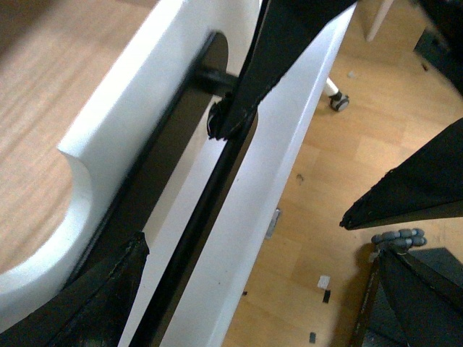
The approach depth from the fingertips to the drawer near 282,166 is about 17cm.
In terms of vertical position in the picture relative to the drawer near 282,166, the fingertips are further down.
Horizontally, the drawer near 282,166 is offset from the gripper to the right.
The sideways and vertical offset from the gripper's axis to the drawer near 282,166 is 4cm to the right and 6cm down.
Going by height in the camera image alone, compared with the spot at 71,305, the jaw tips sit higher.
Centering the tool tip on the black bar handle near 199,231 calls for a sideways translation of 2cm to the left.
